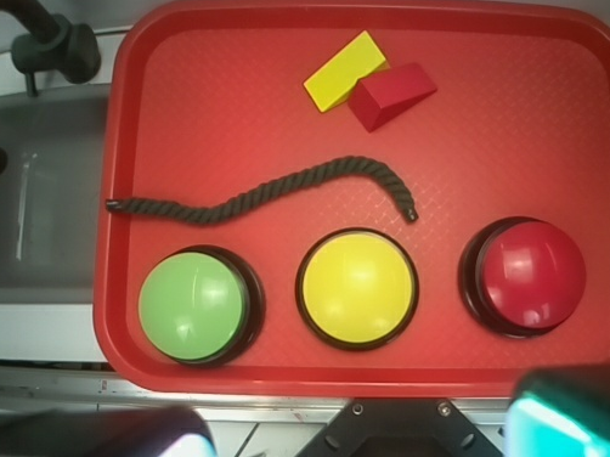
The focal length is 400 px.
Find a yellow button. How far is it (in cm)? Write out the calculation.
Position in the image: (357, 289)
Endpoints: (297, 289), (416, 289)
Apparent span = 416 - 297 = 119 px
Real span ≈ 7.9 cm
Depth = focal length * real span / apparent span = 400 * 7.9 / 119 = 26.6 cm
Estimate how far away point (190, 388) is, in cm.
28.0
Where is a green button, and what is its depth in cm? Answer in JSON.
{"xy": [195, 306], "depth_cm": 25.9}
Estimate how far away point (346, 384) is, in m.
0.281
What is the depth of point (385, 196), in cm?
30.0
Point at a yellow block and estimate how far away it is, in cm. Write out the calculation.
Position in the image: (343, 72)
Endpoints: (312, 100), (377, 46)
Apparent span = sqrt((377 - 312)^2 + (100 - 46)^2) = 85 px
Real span ≈ 6.3 cm
Depth = focal length * real span / apparent span = 400 * 6.3 / 85 = 29.6 cm
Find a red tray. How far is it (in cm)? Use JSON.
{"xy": [543, 101], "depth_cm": 31.1}
